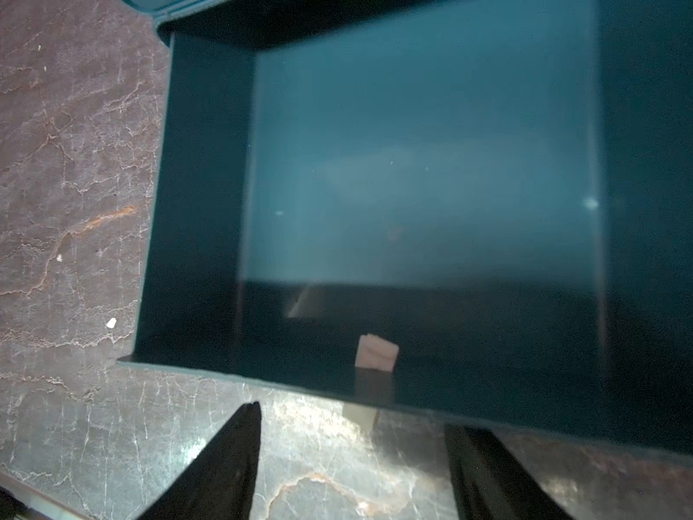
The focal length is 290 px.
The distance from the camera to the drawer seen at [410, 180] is 15.1cm.
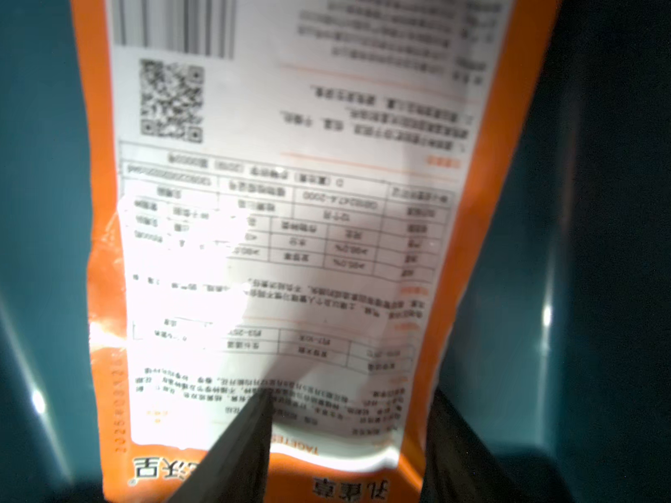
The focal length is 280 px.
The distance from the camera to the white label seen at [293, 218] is 7.3cm.
